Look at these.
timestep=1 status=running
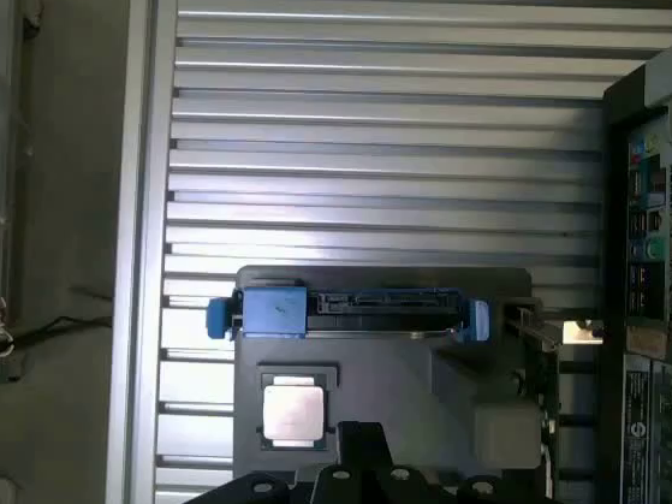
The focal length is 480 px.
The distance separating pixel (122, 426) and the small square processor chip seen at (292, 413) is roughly 5.2 inches.
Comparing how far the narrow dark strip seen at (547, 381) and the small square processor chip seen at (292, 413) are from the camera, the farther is the small square processor chip.
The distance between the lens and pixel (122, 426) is 13.5 inches.
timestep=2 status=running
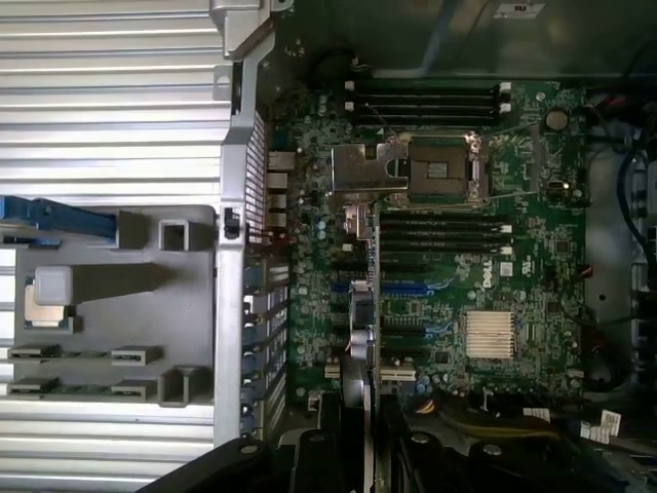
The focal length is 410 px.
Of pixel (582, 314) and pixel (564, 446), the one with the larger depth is pixel (582, 314).
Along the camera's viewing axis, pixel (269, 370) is 12.6 inches out.
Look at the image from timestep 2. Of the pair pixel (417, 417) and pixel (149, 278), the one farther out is pixel (149, 278).
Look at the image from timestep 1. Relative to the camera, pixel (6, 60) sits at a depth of 42.0 inches.
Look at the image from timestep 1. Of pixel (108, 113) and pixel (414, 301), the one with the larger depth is pixel (108, 113).
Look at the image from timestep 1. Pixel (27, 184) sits 46.4 inches from the camera.
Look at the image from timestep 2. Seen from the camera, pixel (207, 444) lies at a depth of 16.3 inches.
